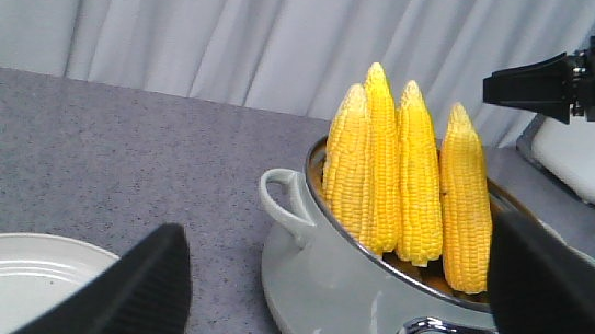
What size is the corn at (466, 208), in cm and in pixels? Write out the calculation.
Physical span ~ 17.6 cm
Edge pixels: (463, 106), (469, 292)
Span in the image = sqrt((469 - 463)**2 + (292 - 106)**2) = 186 px
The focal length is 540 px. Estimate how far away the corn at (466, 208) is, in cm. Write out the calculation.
Distance = focal length * physical span / span in the image = 540 * 17.6 / 186 = 51.1 cm
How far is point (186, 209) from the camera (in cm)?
55.9
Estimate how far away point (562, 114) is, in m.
0.449
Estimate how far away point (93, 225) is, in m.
0.494
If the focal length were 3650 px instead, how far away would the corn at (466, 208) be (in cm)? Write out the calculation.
Distance = focal length * physical span / span in the image = 3650 * 17.6 / 186 = 345.4 cm
